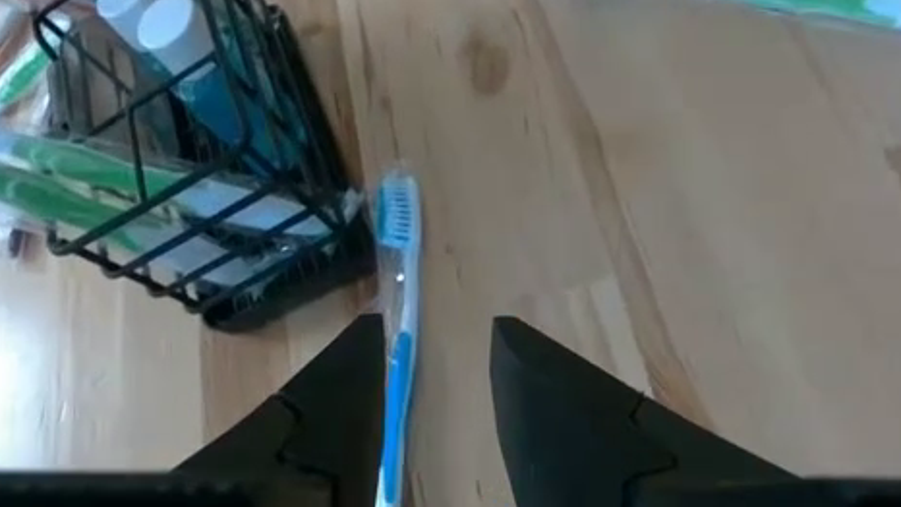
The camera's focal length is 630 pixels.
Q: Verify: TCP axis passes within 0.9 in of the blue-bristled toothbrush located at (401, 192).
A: Yes
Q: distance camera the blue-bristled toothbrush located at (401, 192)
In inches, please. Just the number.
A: 10.1
